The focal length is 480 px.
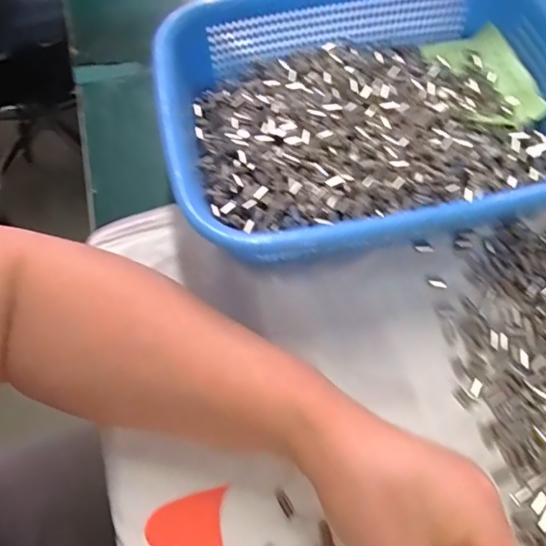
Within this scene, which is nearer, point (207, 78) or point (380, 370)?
point (380, 370)

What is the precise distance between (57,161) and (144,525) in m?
1.06

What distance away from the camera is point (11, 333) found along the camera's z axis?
0.802ft

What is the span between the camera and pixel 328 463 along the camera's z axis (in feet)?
0.72

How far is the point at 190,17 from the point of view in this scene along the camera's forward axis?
327mm

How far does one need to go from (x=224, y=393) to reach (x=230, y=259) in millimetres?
108

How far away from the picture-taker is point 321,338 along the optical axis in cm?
30.7

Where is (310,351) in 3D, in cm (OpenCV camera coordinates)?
(2.4, 4.9, 30.5)

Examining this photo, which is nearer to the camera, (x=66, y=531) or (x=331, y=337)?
(x=331, y=337)

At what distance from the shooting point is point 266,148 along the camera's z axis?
32.0cm

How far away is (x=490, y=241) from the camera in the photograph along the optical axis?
1.091 ft

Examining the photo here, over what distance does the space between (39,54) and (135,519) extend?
89.6cm

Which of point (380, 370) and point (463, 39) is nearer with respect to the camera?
point (380, 370)

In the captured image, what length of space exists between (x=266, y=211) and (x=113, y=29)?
0.871ft

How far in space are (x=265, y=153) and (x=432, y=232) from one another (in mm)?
127

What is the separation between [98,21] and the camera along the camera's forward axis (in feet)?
1.38

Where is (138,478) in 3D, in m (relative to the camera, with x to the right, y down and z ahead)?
(-0.076, 0.116, 0.279)

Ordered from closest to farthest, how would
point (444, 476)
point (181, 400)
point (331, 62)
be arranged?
point (444, 476), point (181, 400), point (331, 62)

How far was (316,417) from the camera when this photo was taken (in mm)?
226

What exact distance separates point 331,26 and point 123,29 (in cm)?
21.0

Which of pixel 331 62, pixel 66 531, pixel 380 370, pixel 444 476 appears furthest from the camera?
pixel 66 531

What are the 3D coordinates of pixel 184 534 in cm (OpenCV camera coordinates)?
(-4.8, 14.1, 26.7)

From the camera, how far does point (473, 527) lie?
0.645ft
